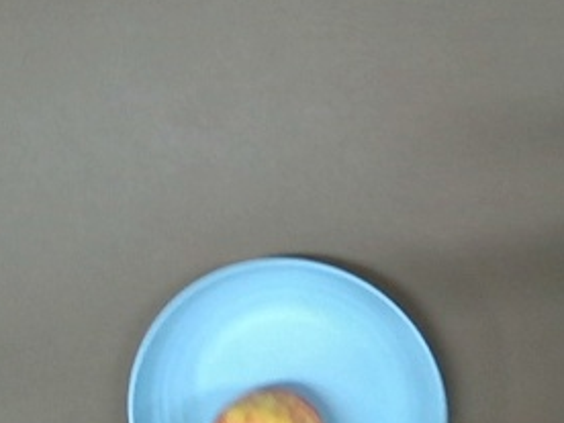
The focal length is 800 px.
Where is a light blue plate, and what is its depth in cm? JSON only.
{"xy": [299, 323], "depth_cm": 50.5}
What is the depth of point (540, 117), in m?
0.48
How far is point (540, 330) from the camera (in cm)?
49.5
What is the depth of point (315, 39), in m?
0.49
